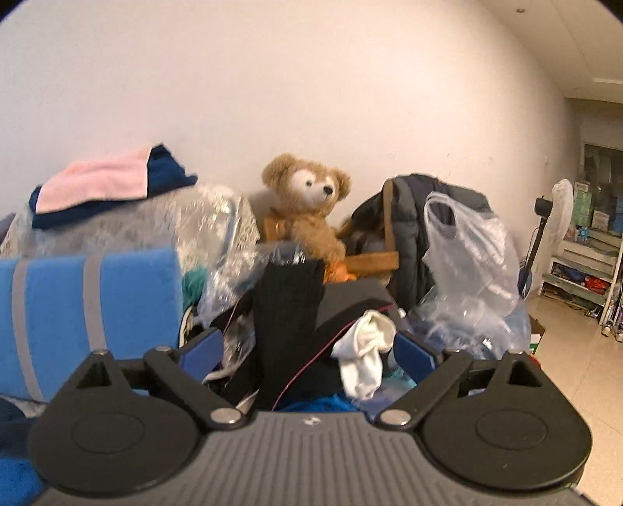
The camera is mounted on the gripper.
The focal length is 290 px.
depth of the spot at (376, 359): 16.5 in
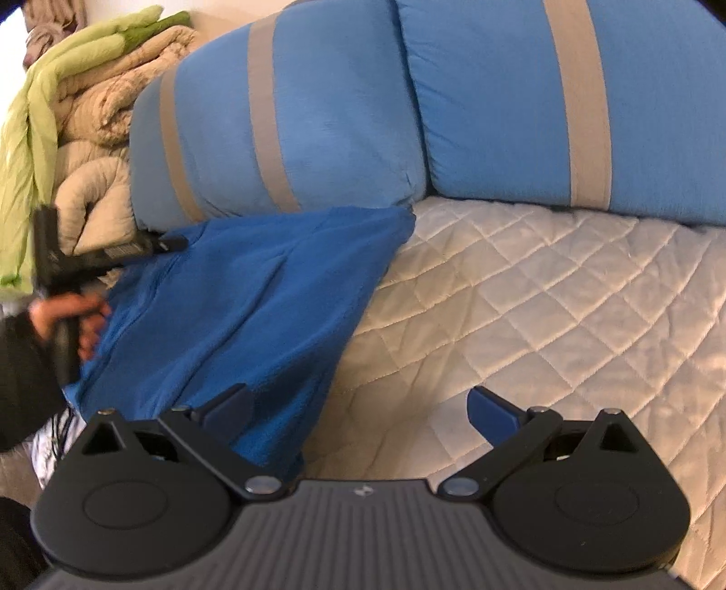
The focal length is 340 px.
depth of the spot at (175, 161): 17.1 in
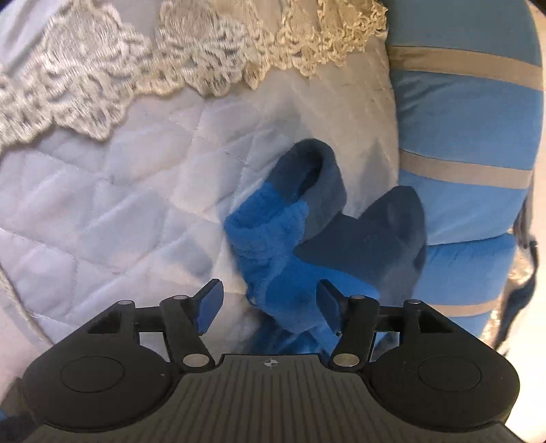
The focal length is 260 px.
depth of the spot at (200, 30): 4.8 in
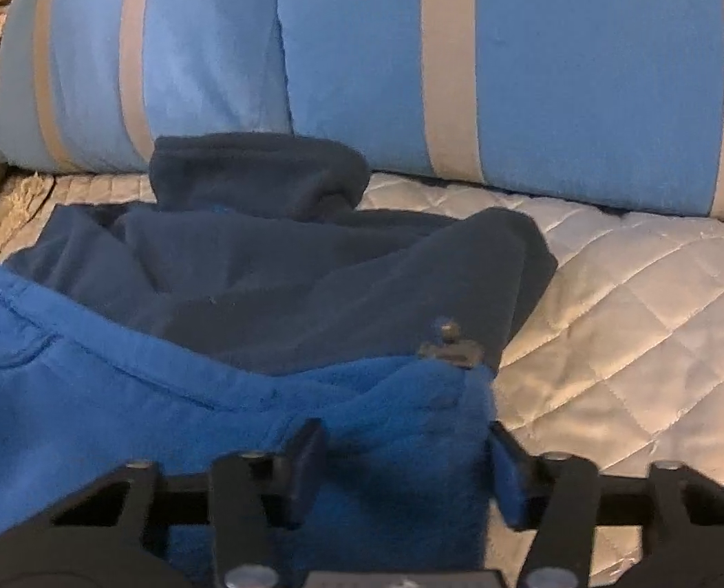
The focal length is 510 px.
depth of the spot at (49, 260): 15.8 in
